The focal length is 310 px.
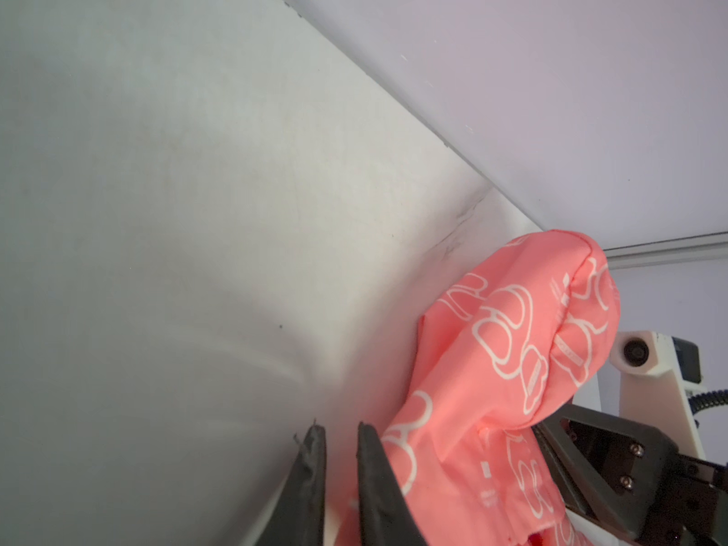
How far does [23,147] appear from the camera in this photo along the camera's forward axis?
5.9 cm

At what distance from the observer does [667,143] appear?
0.26 meters

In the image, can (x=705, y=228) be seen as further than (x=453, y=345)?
Yes

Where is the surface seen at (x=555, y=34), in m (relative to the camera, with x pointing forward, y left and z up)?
(0.167, -0.102, 0.120)

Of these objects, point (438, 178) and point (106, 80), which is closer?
point (106, 80)

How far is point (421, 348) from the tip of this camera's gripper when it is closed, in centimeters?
5.7

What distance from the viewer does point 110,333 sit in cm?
6.6

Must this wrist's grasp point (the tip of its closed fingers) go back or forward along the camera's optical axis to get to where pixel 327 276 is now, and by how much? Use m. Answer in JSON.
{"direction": "forward", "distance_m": 0.019}

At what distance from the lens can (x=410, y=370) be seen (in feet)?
0.48

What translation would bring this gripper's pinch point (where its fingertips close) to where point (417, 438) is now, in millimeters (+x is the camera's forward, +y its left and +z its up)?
(7, -22, -2)

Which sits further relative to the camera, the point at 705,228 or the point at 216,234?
the point at 705,228

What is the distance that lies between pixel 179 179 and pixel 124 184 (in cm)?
1.3

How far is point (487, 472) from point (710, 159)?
33.9 cm

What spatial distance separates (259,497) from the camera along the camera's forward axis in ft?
0.28

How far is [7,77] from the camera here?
58 mm

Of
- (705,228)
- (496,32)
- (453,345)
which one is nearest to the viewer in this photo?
(453,345)

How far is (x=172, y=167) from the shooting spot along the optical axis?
8.0 centimetres

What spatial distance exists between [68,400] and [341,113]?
0.13 metres

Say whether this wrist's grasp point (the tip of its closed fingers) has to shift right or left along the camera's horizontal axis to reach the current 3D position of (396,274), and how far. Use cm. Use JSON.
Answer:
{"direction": "right", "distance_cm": 2.0}

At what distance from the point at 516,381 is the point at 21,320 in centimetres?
15.4

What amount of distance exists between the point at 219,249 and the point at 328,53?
0.321ft

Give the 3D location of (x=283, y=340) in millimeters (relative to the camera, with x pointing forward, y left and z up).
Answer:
(98, 26, -20)

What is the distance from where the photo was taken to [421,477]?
10.2 centimetres

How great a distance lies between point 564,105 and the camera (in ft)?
0.71

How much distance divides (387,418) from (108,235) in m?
0.11

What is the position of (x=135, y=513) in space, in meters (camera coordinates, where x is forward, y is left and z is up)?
(0.065, 0.051, -0.050)

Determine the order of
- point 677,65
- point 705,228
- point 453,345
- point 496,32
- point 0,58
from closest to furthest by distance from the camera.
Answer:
point 0,58 < point 453,345 < point 496,32 < point 677,65 < point 705,228
